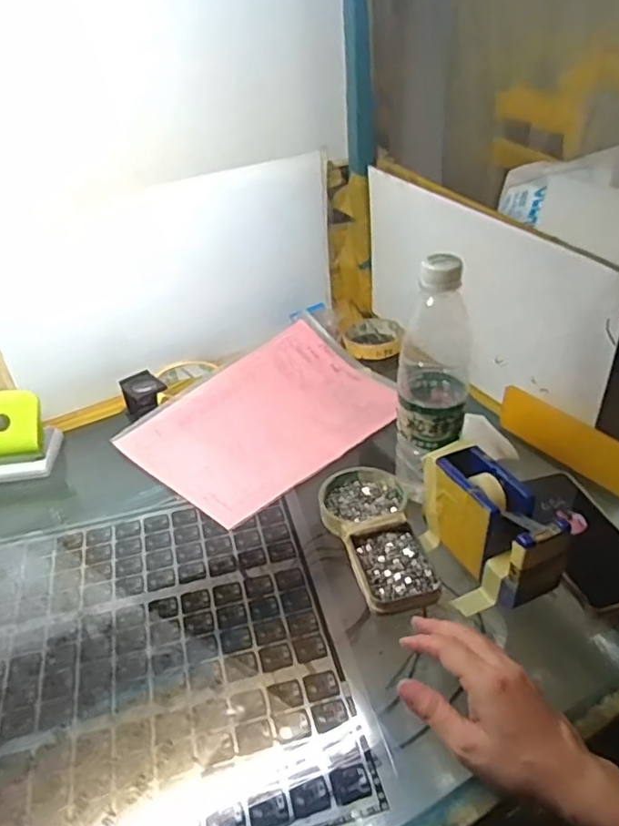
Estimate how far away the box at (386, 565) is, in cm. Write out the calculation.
Endpoints: (369, 520), (410, 610)
Real span ≈ 8.5 cm
Span in pixels = √((410 − 369)² + (610 − 520)²) = 99 px
Focal length ≈ 620 px
Depth = focal length × real span / span in pixels = 620 × 8.5 / 99 = 53.2 cm
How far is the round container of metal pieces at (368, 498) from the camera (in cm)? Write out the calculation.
Endpoints: (322, 521), (401, 487)
Real span ≈ 8.3 cm
Span in pixels = √((401 − 322)² + (521 − 487)²) = 86 px
Depth = focal length × real span / span in pixels = 620 × 8.3 / 86 = 59.8 cm
